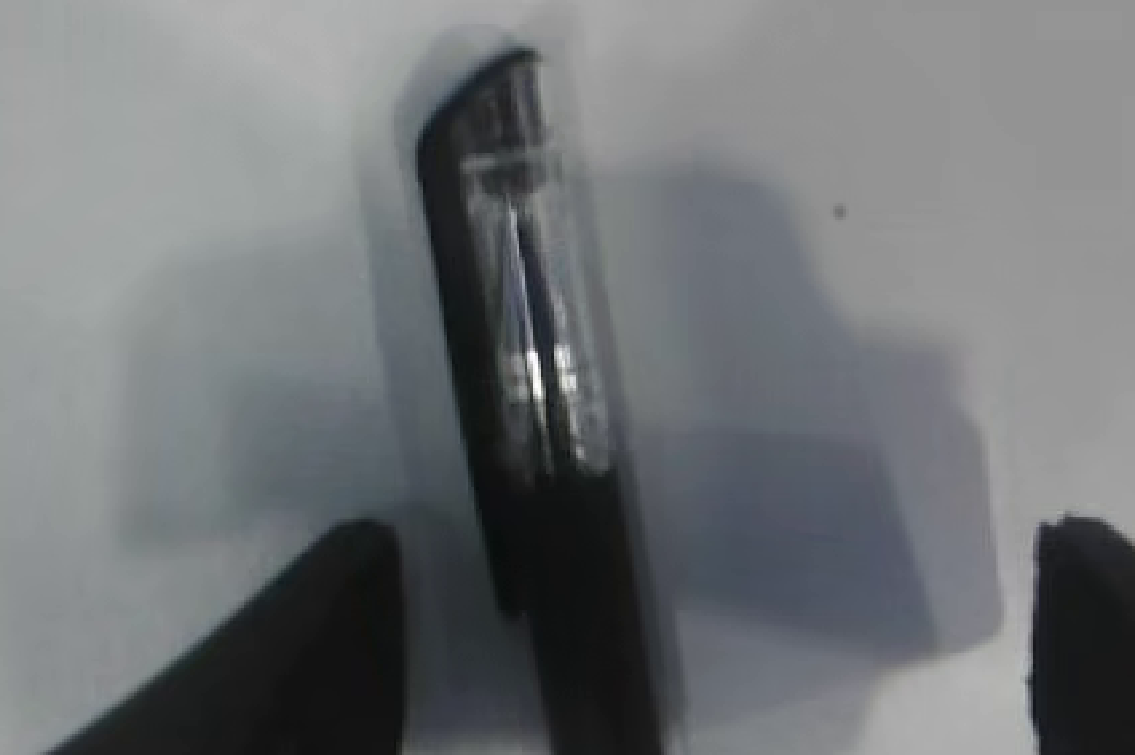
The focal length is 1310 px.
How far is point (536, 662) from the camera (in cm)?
11.9
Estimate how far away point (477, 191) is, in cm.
11.4
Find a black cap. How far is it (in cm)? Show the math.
Location: (539, 469)
Endpoints: (463, 446), (616, 419)
Span in the image = √((616 - 463)² + (446 - 419)²) = 155 px
Actual span ≈ 1.4 cm
Distance = focal length × actual span / span in the image = 1310 × 1.4 / 155 = 11.8 cm
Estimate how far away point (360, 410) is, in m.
0.119
